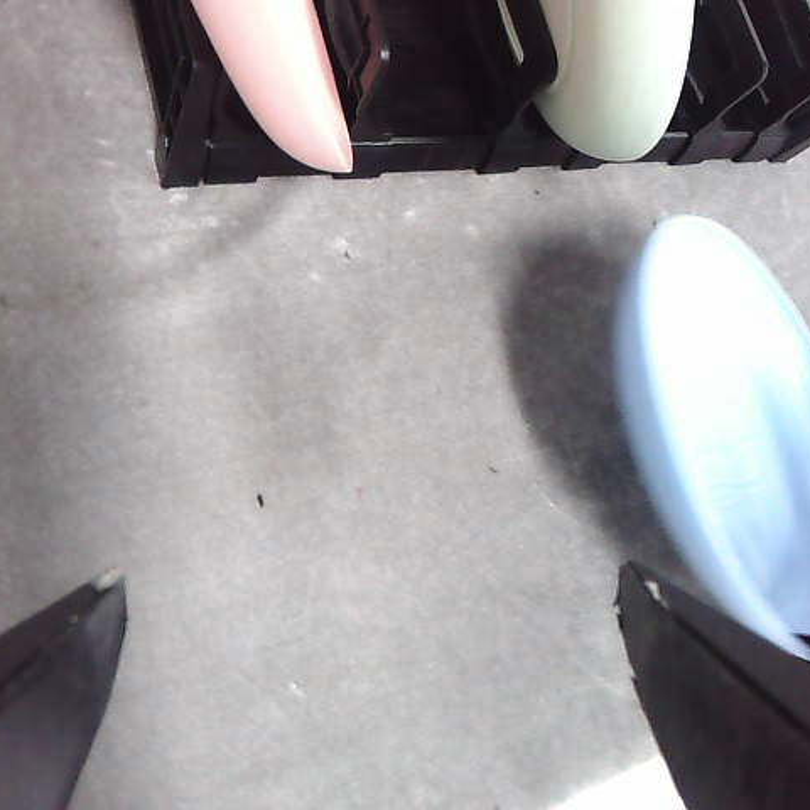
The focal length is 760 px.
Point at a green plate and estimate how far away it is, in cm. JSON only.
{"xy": [615, 76], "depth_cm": 29.3}
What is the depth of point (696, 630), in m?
0.098
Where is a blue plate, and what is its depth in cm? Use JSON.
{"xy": [741, 439], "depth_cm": 39.3}
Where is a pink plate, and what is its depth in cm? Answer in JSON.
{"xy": [279, 76], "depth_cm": 23.8}
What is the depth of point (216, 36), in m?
0.234
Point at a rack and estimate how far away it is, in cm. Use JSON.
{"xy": [412, 142], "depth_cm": 36.3}
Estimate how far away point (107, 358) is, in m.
0.303
